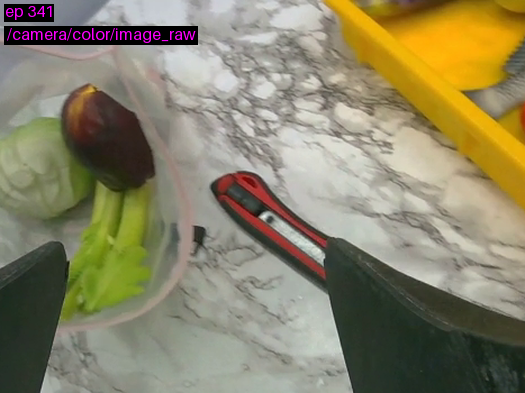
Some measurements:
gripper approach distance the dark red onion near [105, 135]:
14.8 centimeters.
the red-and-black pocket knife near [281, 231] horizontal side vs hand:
Right.
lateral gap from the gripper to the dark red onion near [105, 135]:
Left by 6.7 centimeters.
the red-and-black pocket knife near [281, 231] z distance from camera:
33.3 centimeters.
